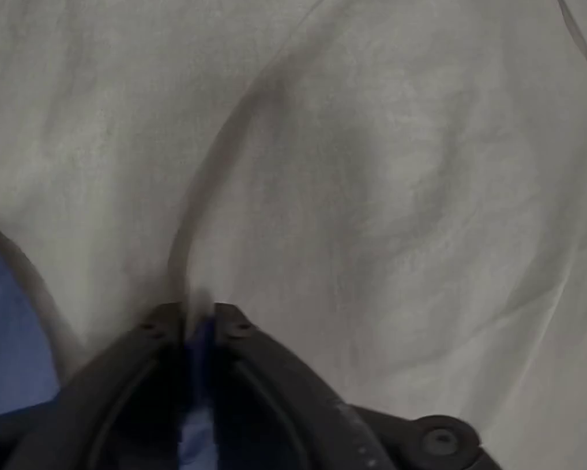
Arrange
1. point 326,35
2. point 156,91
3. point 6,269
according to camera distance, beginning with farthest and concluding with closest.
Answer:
point 326,35, point 156,91, point 6,269

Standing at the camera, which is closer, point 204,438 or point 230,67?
point 204,438

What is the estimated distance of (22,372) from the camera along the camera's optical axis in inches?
3.32

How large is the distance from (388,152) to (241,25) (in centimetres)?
9.1

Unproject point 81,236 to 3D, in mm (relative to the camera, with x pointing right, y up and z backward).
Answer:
(-76, -3, -101)

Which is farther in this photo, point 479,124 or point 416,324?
point 479,124

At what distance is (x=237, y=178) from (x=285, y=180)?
0.060ft

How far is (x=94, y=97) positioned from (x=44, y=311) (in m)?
0.091

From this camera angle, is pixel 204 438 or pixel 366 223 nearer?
pixel 204 438

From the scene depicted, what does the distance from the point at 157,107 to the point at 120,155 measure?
0.025m

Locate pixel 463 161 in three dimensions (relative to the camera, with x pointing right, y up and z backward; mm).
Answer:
(86, 31, -149)

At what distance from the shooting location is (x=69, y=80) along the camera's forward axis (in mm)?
108

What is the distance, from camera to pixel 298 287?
12.0cm

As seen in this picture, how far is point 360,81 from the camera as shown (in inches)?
5.58

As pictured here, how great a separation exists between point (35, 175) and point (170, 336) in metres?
0.084

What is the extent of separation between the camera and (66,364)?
0.094 metres

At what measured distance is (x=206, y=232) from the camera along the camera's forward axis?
114 millimetres

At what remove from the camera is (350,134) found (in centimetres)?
13.5

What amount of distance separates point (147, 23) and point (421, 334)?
0.616 ft

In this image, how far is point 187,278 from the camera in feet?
0.361

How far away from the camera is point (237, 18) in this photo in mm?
134

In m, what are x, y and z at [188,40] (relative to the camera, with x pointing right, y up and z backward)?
(-0.045, 0.089, -0.125)

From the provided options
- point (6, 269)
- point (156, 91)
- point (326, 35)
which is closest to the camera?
point (6, 269)
